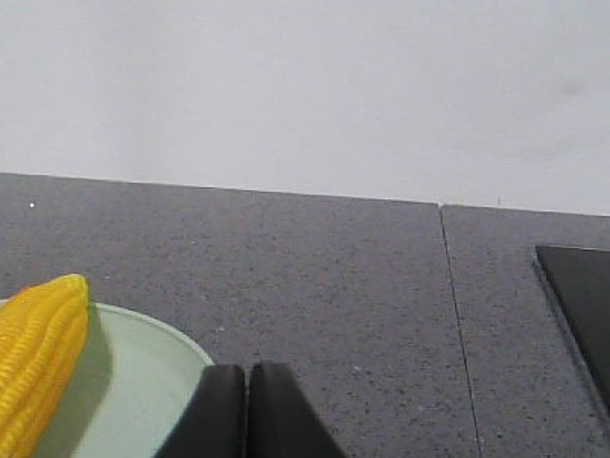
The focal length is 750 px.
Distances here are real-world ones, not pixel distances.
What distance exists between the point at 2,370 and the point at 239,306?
17.5 cm

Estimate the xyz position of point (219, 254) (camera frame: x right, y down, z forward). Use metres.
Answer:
(-0.056, 0.017, 0.499)

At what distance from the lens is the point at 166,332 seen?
0.35m

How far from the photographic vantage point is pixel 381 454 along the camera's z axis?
1.014 ft

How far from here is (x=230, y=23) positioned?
61.6cm

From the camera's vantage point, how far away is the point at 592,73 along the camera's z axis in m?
0.60

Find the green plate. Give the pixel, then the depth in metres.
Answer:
(145, 355), 0.346 metres

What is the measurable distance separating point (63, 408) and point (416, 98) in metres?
0.40

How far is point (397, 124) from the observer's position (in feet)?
2.07

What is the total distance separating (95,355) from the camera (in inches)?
13.77

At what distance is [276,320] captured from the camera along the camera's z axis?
0.41m

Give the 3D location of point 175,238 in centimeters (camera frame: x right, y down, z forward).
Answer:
(-9.0, 0.6, 52.1)

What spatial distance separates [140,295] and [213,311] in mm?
48

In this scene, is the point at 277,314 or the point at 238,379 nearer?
the point at 238,379

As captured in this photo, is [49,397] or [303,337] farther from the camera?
[303,337]

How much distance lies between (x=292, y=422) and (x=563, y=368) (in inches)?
12.33

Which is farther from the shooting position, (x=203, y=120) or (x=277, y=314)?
(x=203, y=120)

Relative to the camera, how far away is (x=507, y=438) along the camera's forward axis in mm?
323
